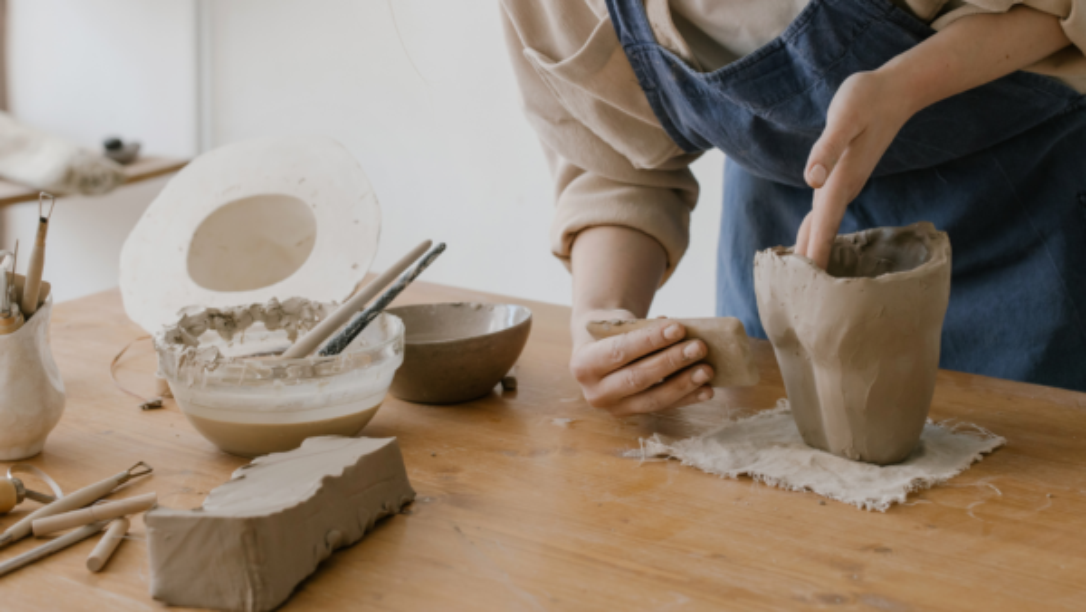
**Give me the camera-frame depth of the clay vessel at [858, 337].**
95.8 cm

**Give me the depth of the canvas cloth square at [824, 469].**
98.5 cm

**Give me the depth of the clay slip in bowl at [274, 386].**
98.2 cm

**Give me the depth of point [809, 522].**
90.7 cm

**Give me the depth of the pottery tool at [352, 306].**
108.4 cm

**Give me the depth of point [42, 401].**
98.9 cm

